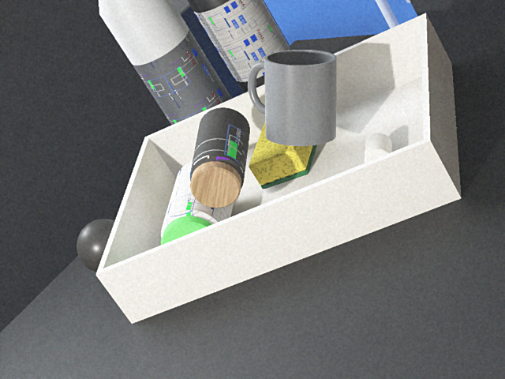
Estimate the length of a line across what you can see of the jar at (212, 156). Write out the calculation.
Physical size ≈ 6.0 cm
Edges: (193, 154), (246, 160)
Size in the image = √((246 - 193)² + (160 - 154)²) = 53 px
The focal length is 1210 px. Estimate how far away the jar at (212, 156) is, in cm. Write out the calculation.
Distance = focal length · physical size / size in the image = 1210 · 6.0 / 53 = 137.0 cm
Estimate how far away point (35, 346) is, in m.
1.436
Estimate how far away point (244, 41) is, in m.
1.615
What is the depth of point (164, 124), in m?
2.068
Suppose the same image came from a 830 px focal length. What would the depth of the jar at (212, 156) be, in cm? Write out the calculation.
Distance = focal length · physical size / size in the image = 830 · 6.0 / 53 = 94.0 cm
